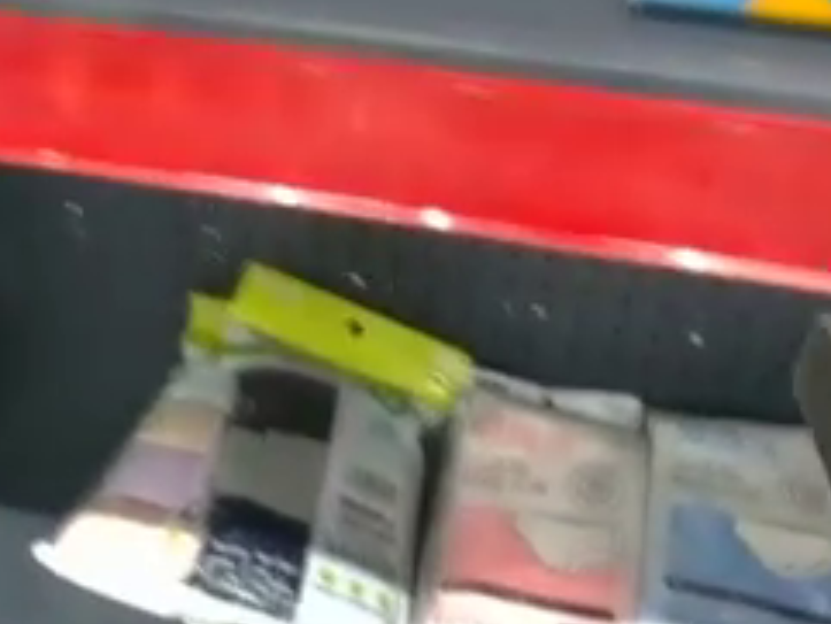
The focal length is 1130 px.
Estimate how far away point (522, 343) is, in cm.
80.8
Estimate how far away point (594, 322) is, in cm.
78.6
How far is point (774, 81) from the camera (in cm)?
28.5
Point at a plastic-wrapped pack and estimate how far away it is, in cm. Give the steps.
Pixel: (532, 563)
Opposite edges: (437, 527), (641, 566)
Apparent span = √((641 − 437)² + (566 − 527)²) = 208 px
Real span ≈ 13.1 cm
Depth = focal length × real span ÷ apparent span = 1130 × 13.1 ÷ 208 = 71.2 cm
